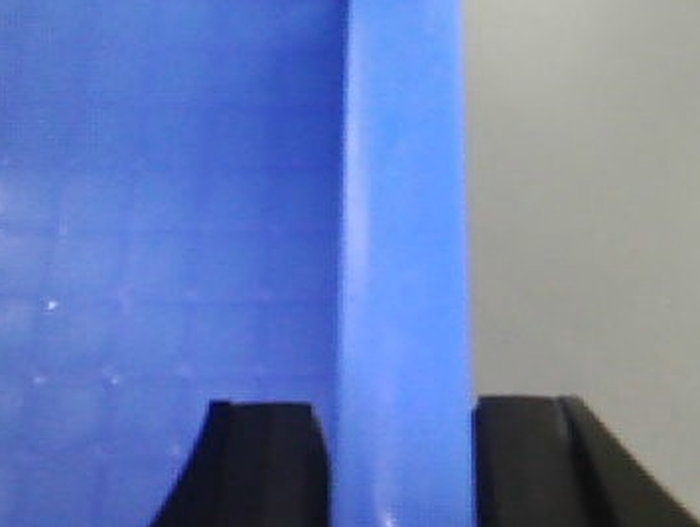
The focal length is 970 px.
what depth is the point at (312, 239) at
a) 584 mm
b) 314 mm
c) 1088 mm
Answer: b)
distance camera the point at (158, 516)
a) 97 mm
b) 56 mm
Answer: a)
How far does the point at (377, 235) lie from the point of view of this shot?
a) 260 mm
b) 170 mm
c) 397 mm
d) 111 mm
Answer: d)
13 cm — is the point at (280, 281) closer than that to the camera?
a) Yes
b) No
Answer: b)
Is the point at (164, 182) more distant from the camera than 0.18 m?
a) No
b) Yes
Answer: b)
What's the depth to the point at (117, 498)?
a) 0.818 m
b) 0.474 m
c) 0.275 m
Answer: c)
